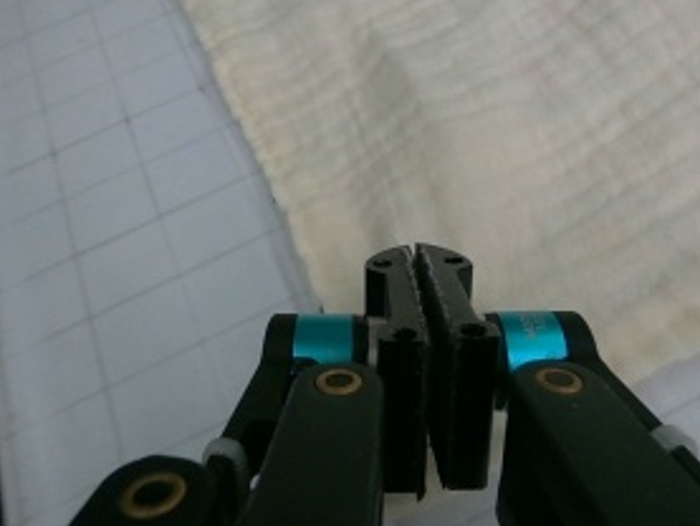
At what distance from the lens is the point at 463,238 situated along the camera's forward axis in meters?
0.128

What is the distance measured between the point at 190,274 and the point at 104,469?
47 millimetres

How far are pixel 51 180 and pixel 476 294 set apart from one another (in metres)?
0.122

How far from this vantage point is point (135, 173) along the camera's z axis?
6.04 inches

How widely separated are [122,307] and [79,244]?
2.5cm

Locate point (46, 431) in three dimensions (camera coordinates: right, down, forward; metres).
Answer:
(-0.067, 0.037, 0.122)

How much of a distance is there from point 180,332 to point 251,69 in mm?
84

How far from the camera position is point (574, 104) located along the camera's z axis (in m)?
0.142

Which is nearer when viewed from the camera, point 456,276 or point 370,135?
point 456,276

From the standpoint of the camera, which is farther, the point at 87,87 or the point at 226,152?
the point at 87,87

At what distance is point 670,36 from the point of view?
14.8cm

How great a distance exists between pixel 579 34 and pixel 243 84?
9.7 cm

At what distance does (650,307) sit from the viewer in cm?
11.4

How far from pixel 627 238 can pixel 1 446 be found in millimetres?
148

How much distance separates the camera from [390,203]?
0.136 meters

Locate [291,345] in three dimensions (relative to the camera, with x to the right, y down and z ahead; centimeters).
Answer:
(-0.9, 1.3, 8.4)

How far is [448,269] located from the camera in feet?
0.308

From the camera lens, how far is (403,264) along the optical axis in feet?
0.325

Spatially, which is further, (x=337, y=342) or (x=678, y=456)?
(x=337, y=342)

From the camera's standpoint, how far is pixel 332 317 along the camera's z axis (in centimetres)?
8.7

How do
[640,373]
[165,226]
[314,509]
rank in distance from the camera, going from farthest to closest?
1. [165,226]
2. [640,373]
3. [314,509]

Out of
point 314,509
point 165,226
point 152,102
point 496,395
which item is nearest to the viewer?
point 314,509

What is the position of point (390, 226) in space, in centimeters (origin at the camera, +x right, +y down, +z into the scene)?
(1.0, -0.9, 13.3)
